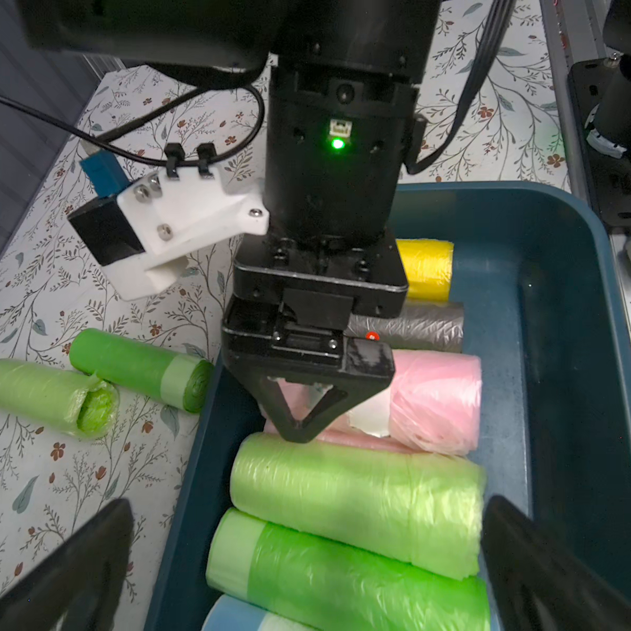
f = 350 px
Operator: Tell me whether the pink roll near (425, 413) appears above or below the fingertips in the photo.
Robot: above
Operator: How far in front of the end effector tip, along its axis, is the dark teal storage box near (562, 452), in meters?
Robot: 0.103 m
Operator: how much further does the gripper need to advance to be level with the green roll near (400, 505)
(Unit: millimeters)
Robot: 54 mm
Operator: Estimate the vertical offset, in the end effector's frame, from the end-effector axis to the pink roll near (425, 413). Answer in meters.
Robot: 0.044 m down
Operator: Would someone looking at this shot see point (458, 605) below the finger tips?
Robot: yes
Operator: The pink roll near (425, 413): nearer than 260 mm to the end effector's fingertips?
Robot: yes
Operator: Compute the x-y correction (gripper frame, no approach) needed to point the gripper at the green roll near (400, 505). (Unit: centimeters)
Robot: 4.8 cm to the right / 7.0 cm down
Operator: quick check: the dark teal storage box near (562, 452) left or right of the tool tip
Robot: right
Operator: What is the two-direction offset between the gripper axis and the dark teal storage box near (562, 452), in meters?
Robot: 0.166 m to the right / 0.089 m down
